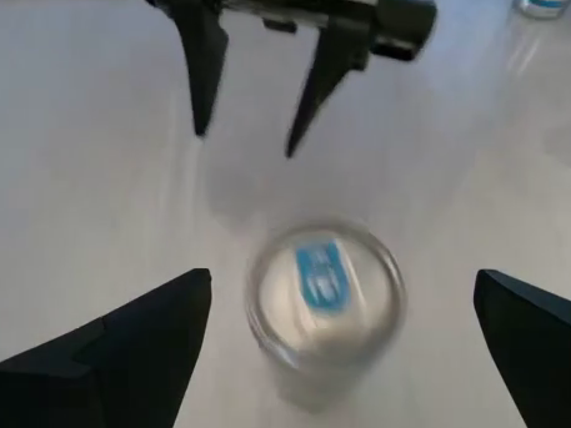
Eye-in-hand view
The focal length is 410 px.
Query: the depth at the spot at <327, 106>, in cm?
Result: Looks like 34.7 centimetres.
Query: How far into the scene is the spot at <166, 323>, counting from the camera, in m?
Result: Depth: 0.082 metres.
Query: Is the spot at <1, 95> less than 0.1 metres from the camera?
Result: no
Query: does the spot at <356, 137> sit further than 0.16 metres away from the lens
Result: yes
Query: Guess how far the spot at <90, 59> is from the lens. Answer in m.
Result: Approximately 0.380 metres.
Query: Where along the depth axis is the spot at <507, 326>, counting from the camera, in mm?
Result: The spot at <507, 326> sits about 86 millimetres away.
